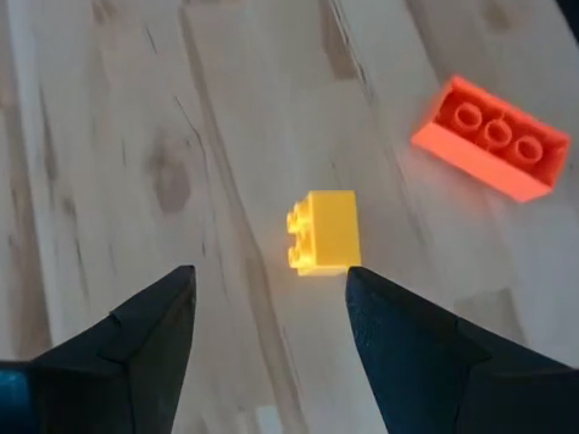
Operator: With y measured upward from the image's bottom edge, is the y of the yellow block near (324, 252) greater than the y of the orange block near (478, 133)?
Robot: no
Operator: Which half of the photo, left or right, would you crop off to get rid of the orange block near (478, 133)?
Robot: right
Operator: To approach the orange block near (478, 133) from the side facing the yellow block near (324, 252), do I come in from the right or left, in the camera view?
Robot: left
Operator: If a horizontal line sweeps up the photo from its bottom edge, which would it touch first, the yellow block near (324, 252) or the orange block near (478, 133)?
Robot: the yellow block
